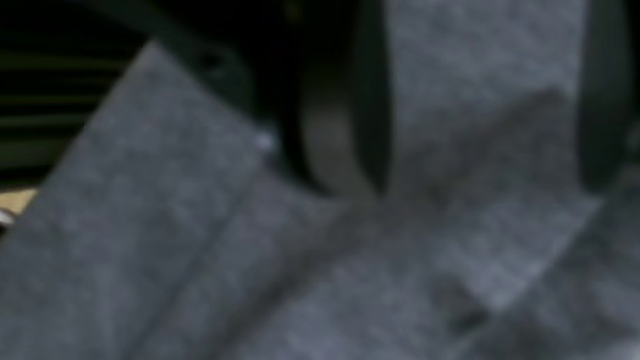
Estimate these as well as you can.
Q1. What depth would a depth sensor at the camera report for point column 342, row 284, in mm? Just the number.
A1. 181

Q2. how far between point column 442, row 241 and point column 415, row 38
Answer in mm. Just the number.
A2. 55

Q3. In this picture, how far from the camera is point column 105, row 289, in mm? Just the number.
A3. 238

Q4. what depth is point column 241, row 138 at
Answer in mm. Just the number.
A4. 212

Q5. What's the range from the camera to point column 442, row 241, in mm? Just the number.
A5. 164

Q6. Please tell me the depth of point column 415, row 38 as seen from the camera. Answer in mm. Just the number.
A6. 164

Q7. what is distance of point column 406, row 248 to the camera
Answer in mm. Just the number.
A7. 171

